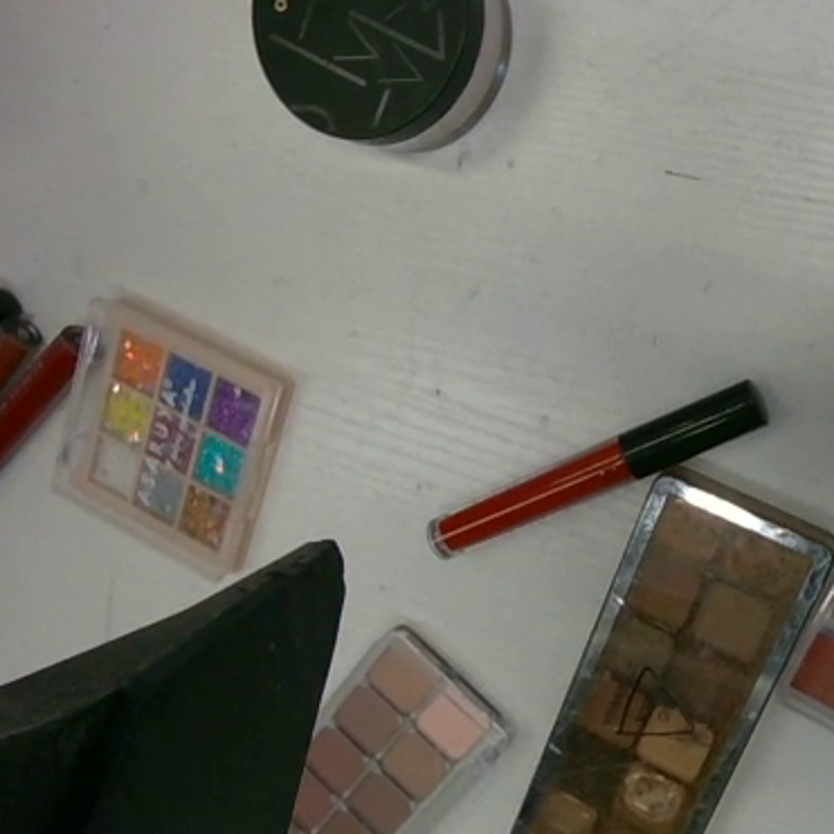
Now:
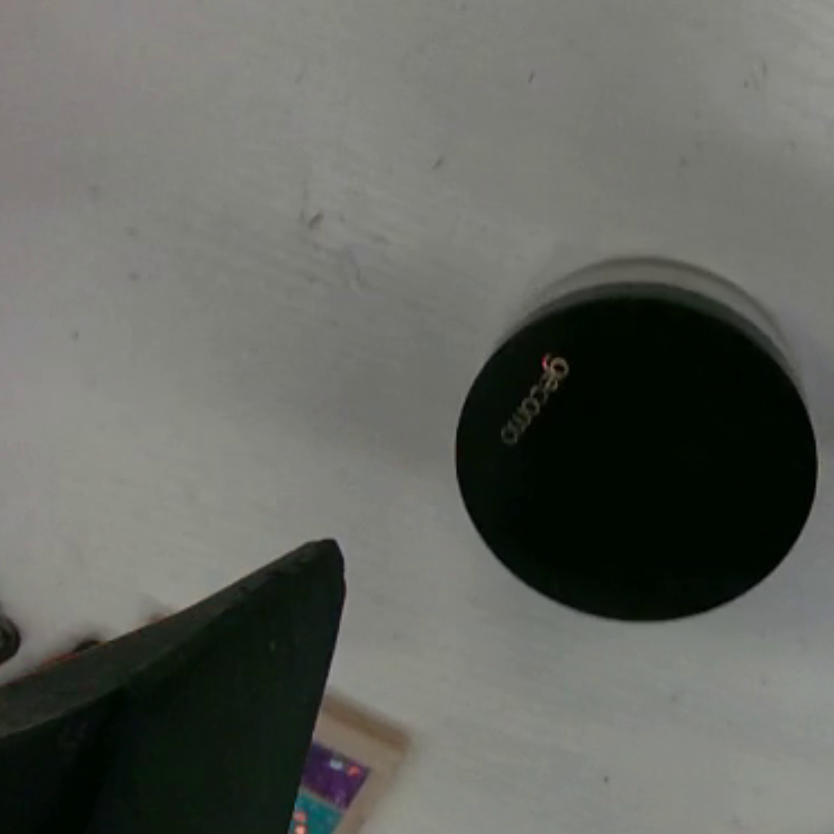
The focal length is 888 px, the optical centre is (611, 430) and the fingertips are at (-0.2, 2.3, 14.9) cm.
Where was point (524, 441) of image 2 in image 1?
[290, 5]
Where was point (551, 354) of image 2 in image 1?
out of view
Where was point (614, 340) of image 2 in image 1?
out of view
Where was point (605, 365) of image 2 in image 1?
out of view
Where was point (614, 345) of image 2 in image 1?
out of view
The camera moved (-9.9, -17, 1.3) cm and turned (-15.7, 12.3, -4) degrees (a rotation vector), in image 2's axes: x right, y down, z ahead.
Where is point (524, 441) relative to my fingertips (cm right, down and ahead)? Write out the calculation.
Same point in image 1: (290, 5)
Lens distortion: small
Without the rotation = (290, 5) rotated by (15.7, -12.3, 4) degrees = (0, -475)
Parallax in y = -475 - 441 = -916 px
Pixels from centre = -475 - 430 = -905 px
Depth = (focal length × move down - pixels from centre × move ahead) / parallax = (888 × (-17) - (-905) × 1.3) / (-916) = (-15096 - (-1176.5)) / (-916) = -13919.5 / (-916) = 15.2 cm
Right of the camera = (x - centre x) × depth / focal length = (524 - 611) × 15.2 / 888 = -1.5 cm
Down from the camera = (y - centre y) × depth / focal length = (441 - 430) × 15.2 / 888 = 0.2 cm
From the fingertips = (right, down, depth) - fingertips = (-1.5, 0.2, 15.2) - (-0.2, 2.3, 14.9) = (-1.3, -2.1, 0.3) cm
Between the fingers? no
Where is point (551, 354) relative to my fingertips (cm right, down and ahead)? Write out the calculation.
Same point in image 1: out of view, so can't triangulate
Estimated depth ≈ 14.4 cm
Right of the camera = (x - centre x) × depth / focal length = (551 - 611) × 14.4 / 888 = -1.0 cm
Down from the camera = (y - centre y) × depth / focal length = (354 - 430) × 14.4 / 888 = -1.2 cm
From the fingertips = (right, down, depth) - fingertips = (-1.0, -1.2, 14.4) - (-0.2, 2.3, 14.9) = (-0.8, -3.5, -0.5) cm
Between the fingers? no
